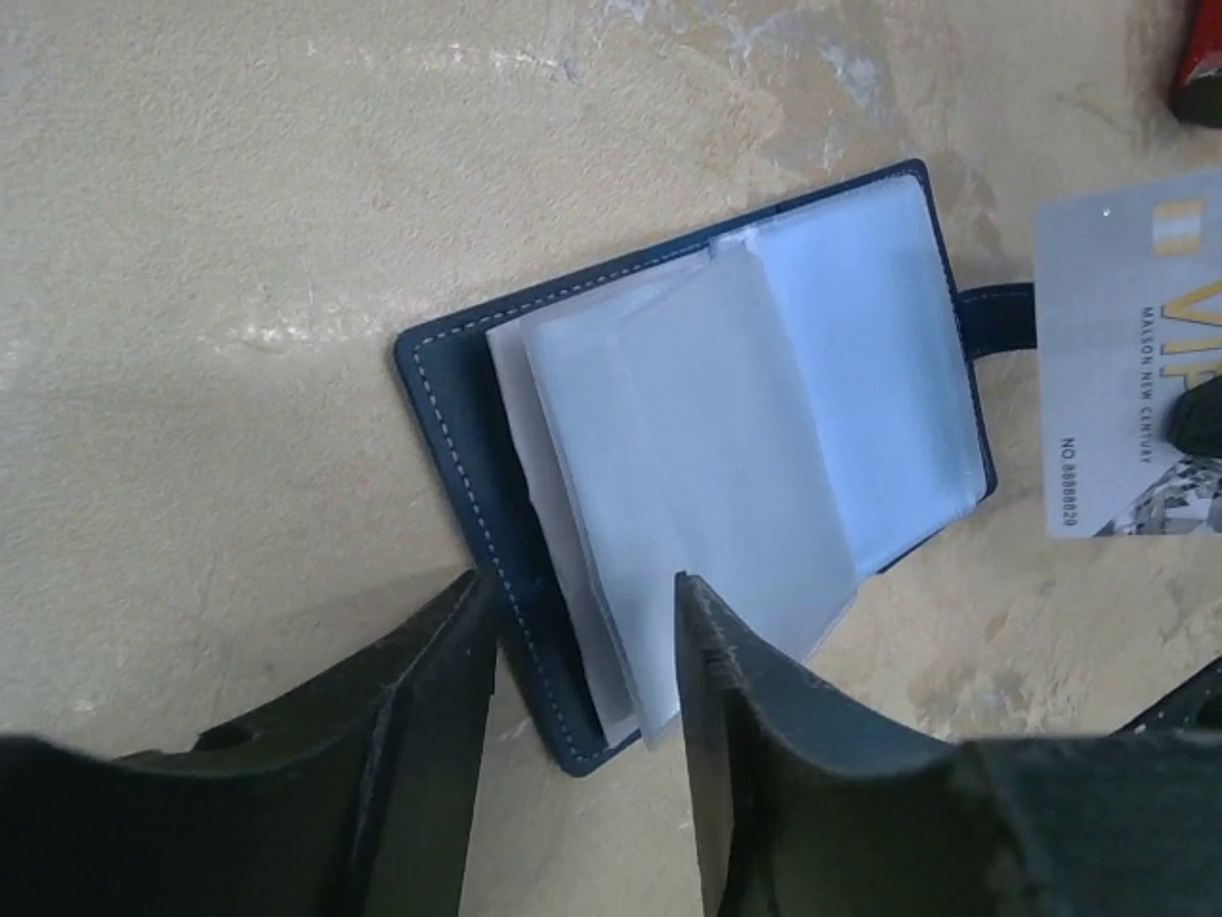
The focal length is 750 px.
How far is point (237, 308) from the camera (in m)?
0.130
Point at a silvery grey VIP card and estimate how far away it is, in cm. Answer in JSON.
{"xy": [1131, 256], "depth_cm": 16.4}
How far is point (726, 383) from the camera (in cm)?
16.9
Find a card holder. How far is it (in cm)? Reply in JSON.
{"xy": [443, 358], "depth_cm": 14.1}
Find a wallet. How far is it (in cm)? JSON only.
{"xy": [739, 402], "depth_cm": 17.2}
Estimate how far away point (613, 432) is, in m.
0.150
